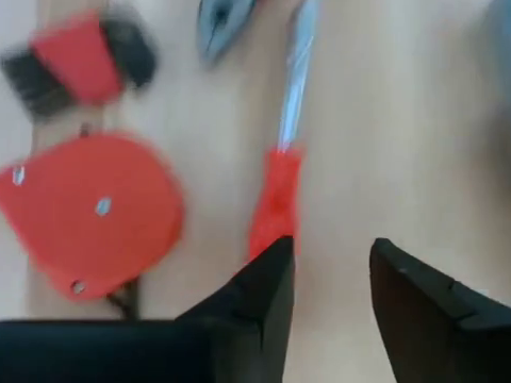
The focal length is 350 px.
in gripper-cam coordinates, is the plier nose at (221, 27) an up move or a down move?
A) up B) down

A

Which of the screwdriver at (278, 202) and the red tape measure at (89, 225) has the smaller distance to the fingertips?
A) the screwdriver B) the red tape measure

A

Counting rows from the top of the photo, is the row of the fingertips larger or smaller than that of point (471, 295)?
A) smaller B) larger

A

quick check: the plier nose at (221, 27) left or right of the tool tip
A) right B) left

B

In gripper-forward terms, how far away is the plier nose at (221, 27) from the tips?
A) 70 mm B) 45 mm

A

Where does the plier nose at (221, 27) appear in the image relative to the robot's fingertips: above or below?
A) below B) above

B

